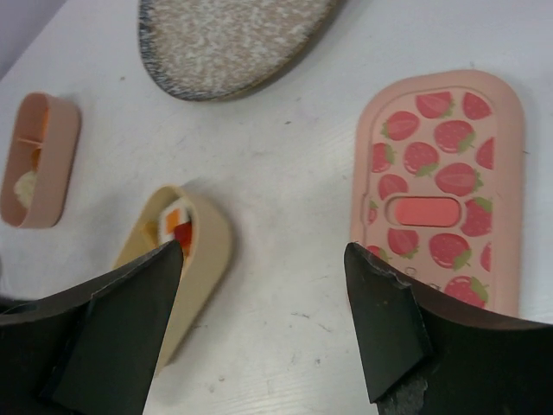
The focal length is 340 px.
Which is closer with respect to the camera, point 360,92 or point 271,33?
point 360,92

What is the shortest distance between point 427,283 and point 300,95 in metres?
0.181

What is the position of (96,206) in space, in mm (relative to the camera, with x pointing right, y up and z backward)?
(-233, 8, -434)

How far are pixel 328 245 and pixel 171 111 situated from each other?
0.238m

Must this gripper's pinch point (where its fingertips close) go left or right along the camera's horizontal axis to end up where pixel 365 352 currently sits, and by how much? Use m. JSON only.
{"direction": "right", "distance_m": 0.037}

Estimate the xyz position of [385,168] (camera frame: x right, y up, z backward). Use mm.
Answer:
(76, 31, -237)

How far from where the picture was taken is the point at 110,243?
1.347ft

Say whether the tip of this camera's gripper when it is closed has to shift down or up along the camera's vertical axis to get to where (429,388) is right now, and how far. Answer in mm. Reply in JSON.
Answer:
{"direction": "down", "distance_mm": 20}

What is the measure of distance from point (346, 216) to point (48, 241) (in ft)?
1.481

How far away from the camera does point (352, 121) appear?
0.263 meters

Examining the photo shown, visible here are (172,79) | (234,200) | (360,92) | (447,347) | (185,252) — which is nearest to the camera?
(447,347)

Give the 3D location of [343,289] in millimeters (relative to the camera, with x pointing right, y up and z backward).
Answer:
(50, -57, -254)

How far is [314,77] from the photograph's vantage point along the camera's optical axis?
28.5cm

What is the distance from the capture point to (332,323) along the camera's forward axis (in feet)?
0.838

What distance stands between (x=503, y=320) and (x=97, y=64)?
54.8 centimetres

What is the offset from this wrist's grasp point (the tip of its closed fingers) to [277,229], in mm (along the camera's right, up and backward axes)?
(7, 2, -140)

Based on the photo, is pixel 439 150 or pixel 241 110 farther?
pixel 241 110

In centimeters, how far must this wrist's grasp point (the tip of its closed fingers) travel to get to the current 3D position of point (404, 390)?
8.2

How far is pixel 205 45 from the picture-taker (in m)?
0.348

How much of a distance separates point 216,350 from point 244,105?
231 mm

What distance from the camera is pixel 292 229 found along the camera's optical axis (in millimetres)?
282

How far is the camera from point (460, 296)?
0.672ft

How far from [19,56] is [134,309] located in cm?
73.1

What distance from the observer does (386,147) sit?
23.8 cm

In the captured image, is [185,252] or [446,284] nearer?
[446,284]

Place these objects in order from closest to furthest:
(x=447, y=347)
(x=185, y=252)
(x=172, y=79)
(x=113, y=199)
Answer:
(x=447, y=347)
(x=185, y=252)
(x=172, y=79)
(x=113, y=199)

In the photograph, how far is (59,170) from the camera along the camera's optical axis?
1.496ft
